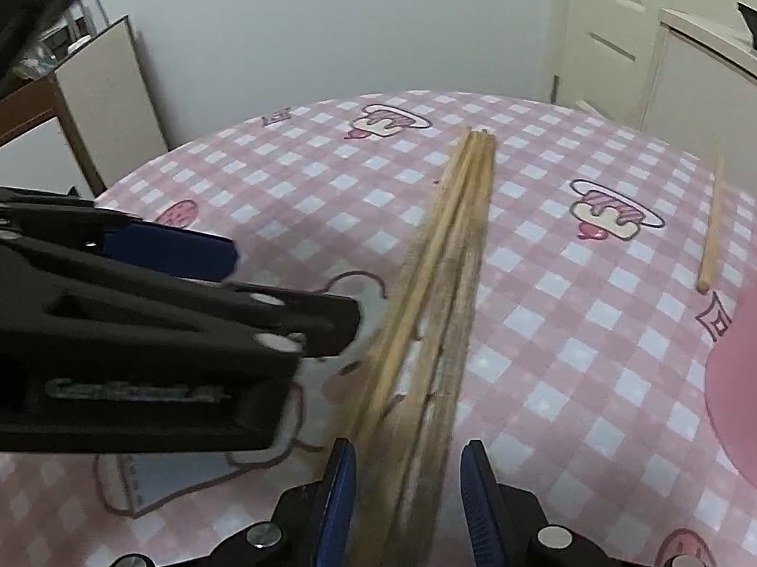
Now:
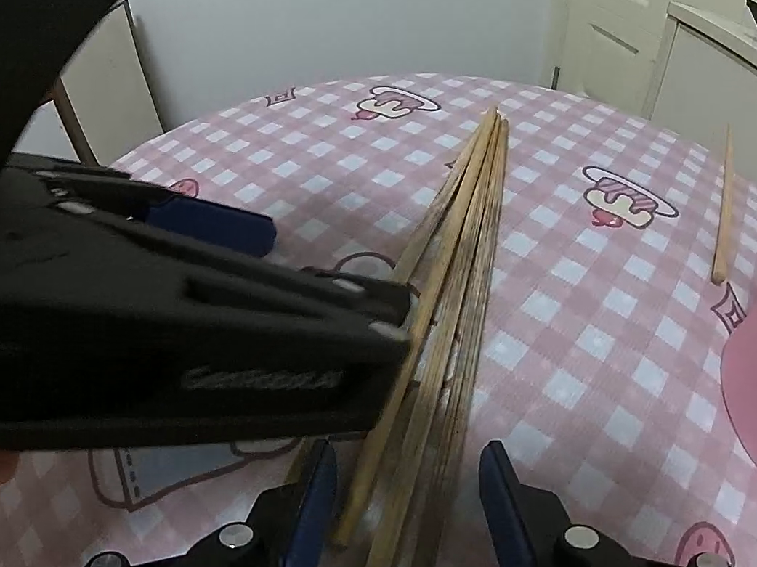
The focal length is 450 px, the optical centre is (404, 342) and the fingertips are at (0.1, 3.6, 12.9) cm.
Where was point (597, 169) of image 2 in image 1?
[584, 182]
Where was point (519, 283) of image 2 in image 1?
[502, 298]
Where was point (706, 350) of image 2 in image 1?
[690, 359]
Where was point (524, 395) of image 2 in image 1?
[506, 407]
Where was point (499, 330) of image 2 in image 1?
[482, 345]
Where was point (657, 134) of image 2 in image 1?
[647, 145]
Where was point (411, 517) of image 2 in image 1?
[396, 525]
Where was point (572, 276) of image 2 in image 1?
[556, 290]
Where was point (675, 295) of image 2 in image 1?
[660, 306]
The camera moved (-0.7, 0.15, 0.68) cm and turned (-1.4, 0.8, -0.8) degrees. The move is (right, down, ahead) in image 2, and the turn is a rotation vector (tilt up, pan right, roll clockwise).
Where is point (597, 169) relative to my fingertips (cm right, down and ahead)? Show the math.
Match in image 1: (584, 182)
Lens distortion: too large to triangulate
Estimated depth ≈ 21.3 cm
Right of the camera ≈ 10.3 cm
Down from the camera ≈ -9.3 cm
From the fingertips = (right, down, depth) - fingertips = (10.3, -9.3, 21.3) - (0.1, 3.6, 12.9) = (10.2, -12.9, 8.4) cm
Between the fingers? no
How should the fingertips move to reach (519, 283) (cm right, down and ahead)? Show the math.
Match in image 1: (502, 298)
Lens distortion: small
Without the rotation = (502, 298) rotated by (1.4, -0.8, 0.8) degrees = (496, 288)
Shift in x = 496 - 519 = -23 px
Pixels from centre = 496 - 404 = 92 px
Depth = (focal length × move right - pixels from centre × move ahead) / shift = (450 × (-0.7) - 92 × 0.68) / (-23) = (-315 - 62.56) / (-23) = -377.56 / (-23) = 16.4 cm
Right of the camera = (x - centre x) × depth / focal length = (519 - 404) × 16.4 / 450 = 4.2 cm
Down from the camera = (y - centre y) × depth / focal length = (283 - 342) × 16.4 / 450 = -2.2 cm
From the fingertips = (right, down, depth) - fingertips = (4.2, -2.2, 16.4) - (0.1, 3.6, 12.9) = (4.1, -5.8, 3.5) cm
Between the fingers? no
